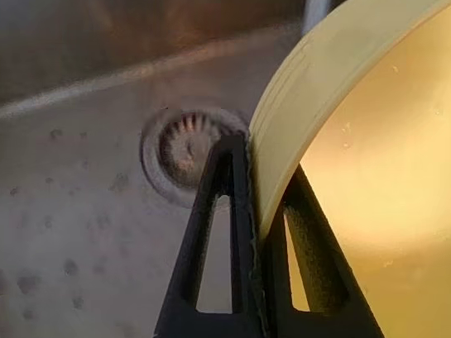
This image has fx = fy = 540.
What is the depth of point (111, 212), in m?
0.497
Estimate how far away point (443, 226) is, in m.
0.186
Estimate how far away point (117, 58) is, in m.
0.514
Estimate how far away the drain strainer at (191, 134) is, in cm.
54.0
